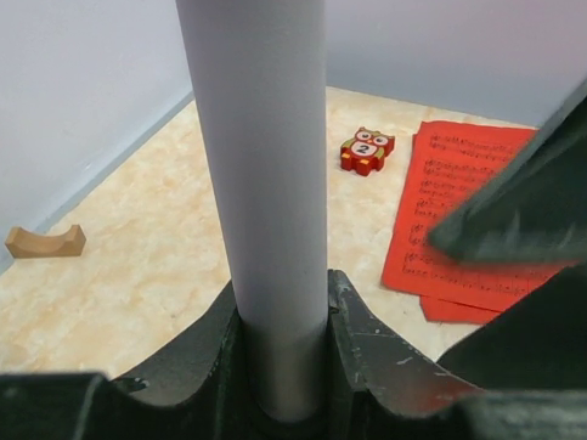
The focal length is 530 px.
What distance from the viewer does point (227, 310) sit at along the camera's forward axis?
0.366ft

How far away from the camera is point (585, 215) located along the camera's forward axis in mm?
106

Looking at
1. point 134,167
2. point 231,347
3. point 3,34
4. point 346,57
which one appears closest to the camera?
point 231,347

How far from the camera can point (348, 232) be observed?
0.570 m

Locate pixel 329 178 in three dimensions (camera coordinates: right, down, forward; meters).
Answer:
(0.044, -0.051, 0.639)

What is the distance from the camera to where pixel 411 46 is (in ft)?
2.484

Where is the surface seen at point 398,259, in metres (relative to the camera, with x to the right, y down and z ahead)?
(0.106, 0.040, 0.537)

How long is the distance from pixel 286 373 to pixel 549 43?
703mm

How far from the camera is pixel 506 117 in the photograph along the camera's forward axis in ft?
2.508

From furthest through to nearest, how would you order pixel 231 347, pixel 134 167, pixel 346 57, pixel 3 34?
1. pixel 346 57
2. pixel 134 167
3. pixel 3 34
4. pixel 231 347

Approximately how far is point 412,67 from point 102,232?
497 mm

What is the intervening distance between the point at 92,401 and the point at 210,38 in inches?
1.69

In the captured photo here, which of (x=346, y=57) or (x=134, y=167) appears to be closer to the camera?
(x=134, y=167)

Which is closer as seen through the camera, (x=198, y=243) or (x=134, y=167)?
(x=198, y=243)

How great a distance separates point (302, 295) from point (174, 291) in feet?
1.485

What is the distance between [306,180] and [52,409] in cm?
5.1

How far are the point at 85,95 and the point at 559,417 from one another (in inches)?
27.03

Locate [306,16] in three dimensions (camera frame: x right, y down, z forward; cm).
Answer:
(0.2, -2.5, 6.3)

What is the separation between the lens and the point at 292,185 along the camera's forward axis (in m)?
0.076

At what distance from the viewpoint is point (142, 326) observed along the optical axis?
0.497 m

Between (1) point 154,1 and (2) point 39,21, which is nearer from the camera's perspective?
(2) point 39,21

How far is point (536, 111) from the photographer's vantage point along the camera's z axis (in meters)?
0.739

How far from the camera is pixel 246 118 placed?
68 millimetres
